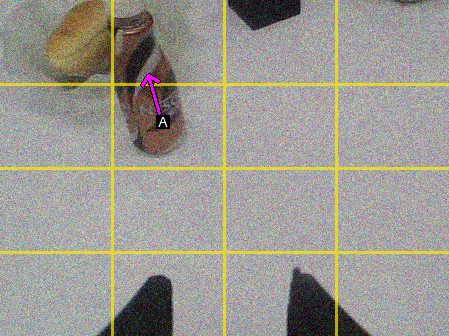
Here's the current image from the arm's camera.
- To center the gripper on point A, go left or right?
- Left.
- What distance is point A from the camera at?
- ~40.7 cm.
